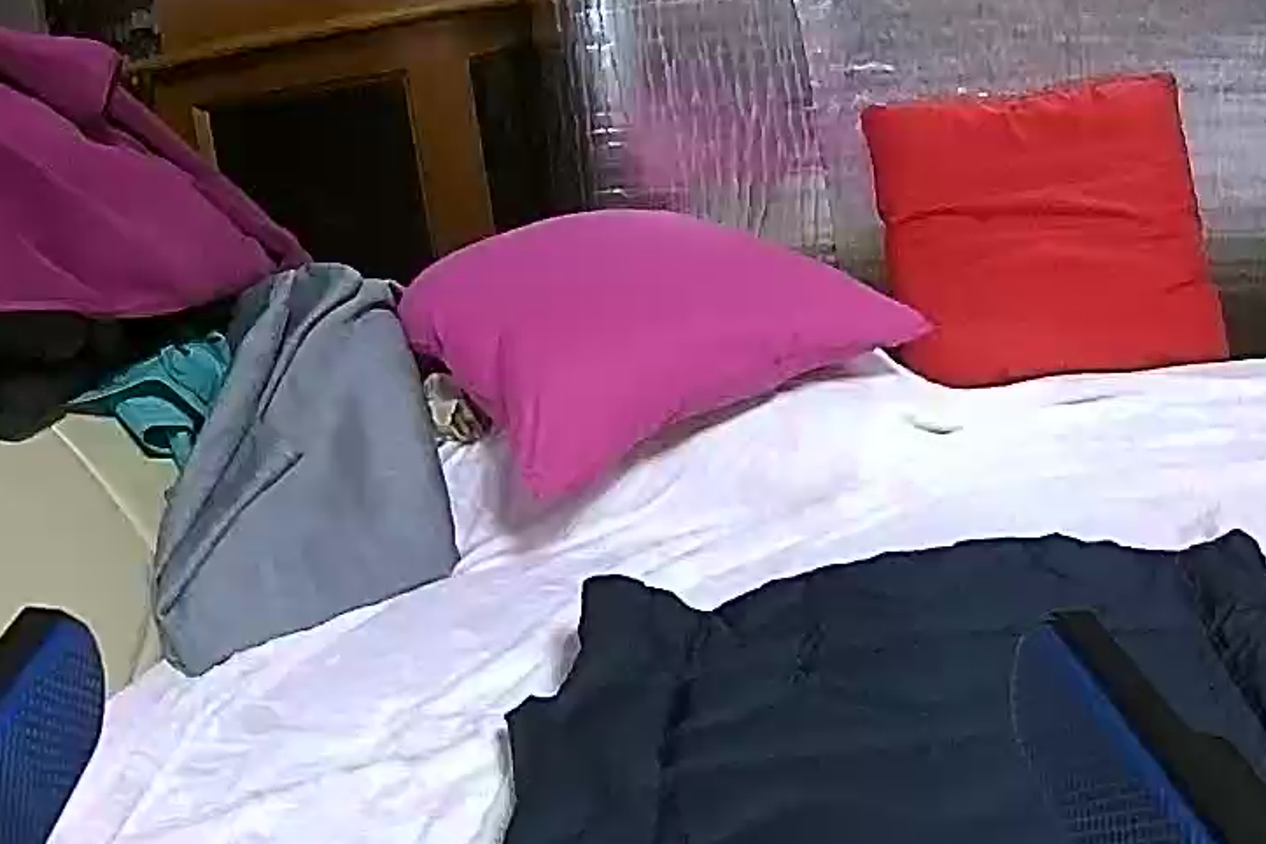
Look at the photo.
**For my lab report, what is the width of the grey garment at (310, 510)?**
0.238 metres

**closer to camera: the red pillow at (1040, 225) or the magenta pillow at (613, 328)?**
The magenta pillow

